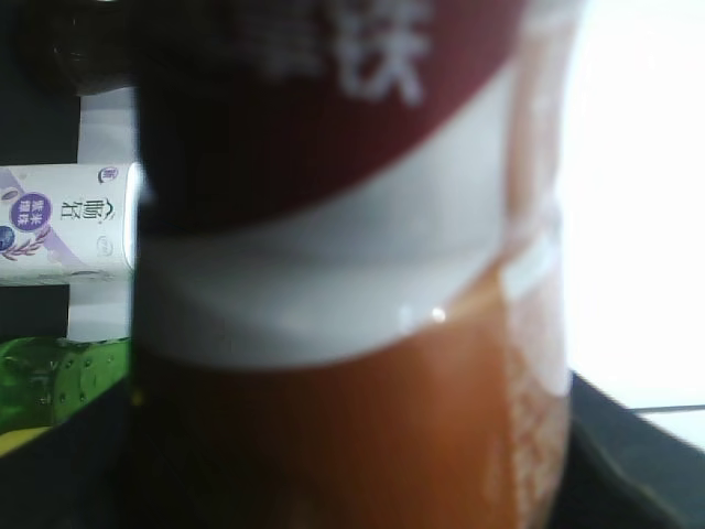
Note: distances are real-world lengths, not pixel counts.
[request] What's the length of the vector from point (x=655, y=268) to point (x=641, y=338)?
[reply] Approximately 6.0 cm.
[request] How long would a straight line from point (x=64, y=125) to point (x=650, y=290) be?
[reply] Around 45.4 cm, point to point.
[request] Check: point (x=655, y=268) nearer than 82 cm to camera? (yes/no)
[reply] Yes.
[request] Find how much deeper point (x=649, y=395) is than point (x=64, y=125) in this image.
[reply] It's 9.6 cm farther away.
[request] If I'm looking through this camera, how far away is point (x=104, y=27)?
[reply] Close to 31.3 cm.
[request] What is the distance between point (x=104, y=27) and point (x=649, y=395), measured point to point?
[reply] About 47.1 cm.
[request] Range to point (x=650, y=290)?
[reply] About 45.0 cm from the camera.
